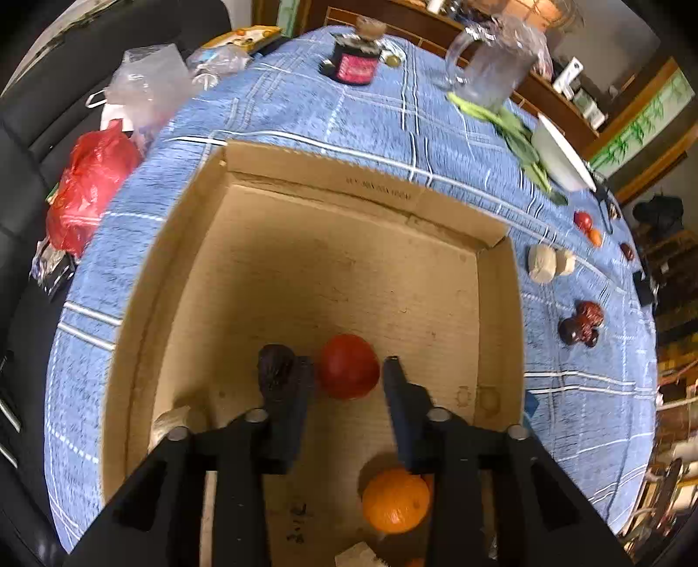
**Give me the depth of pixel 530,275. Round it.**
Its depth is about 8 in.

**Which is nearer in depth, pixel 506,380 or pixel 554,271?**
Pixel 506,380 is nearer the lens.

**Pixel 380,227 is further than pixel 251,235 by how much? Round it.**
Around 1 in deeper.

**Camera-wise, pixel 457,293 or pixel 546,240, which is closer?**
It looks like pixel 457,293 is nearer.

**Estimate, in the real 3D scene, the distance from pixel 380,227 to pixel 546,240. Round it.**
Looks like 8 in.

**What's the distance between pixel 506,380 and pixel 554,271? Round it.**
Close to 5 in.

